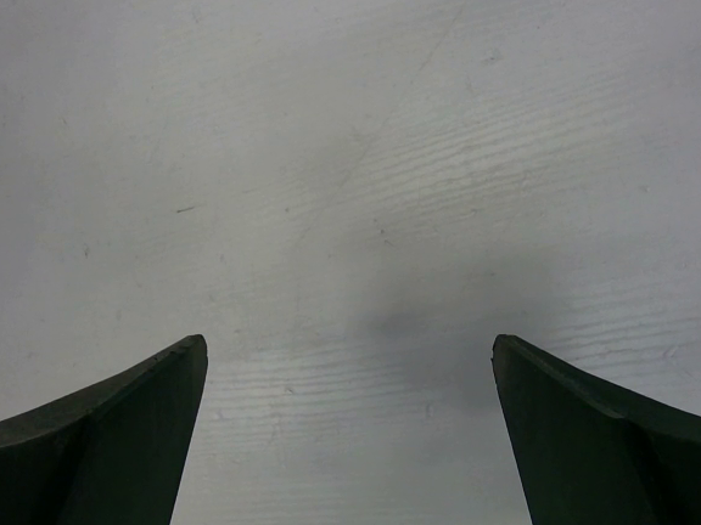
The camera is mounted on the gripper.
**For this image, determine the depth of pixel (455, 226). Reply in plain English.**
I'd say 19.4 cm.

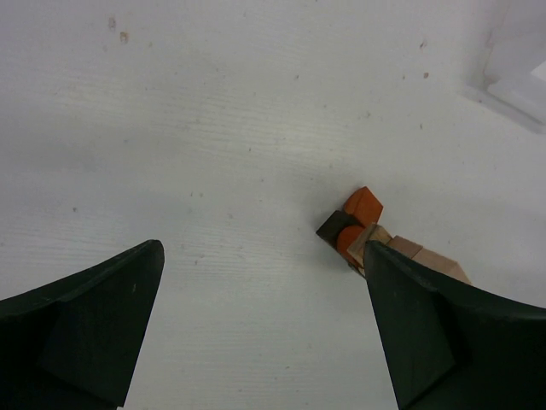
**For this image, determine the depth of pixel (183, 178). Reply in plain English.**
I'd say 26.7 cm.

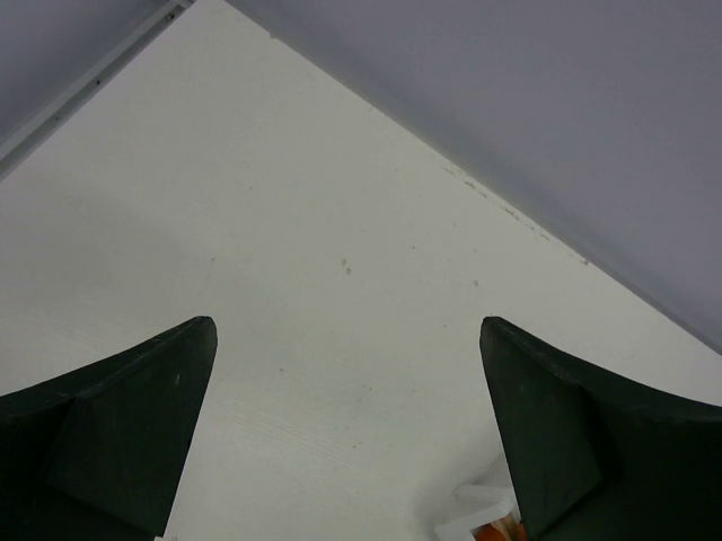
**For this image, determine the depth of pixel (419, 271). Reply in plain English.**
I'd say 53.5 cm.

